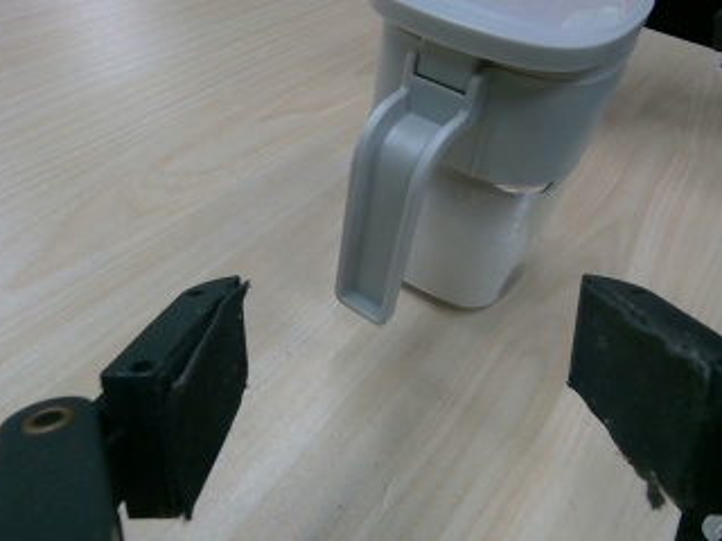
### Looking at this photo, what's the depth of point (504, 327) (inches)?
8.0

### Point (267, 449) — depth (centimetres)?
16.3

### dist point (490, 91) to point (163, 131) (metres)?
0.207

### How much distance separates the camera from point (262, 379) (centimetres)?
18.0

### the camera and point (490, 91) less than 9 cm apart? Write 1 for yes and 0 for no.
0

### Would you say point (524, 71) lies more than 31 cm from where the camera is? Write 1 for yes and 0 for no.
0

